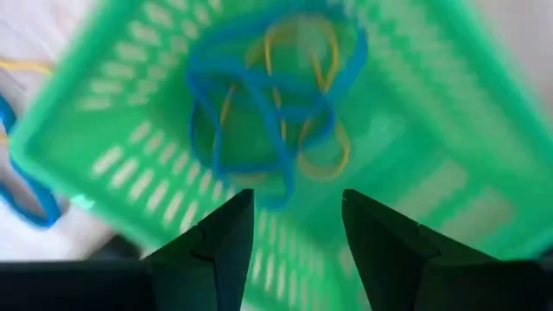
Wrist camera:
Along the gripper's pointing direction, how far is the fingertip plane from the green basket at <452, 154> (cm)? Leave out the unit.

3.2

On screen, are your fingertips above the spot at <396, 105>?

no

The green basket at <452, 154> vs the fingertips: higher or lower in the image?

higher

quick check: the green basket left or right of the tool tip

right

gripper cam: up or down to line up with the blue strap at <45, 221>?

down

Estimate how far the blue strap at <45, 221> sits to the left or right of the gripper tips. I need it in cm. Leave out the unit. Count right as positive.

-12.9

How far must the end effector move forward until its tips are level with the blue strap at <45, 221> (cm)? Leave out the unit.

2.6

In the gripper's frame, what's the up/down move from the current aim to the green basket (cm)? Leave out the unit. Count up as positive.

+0.8

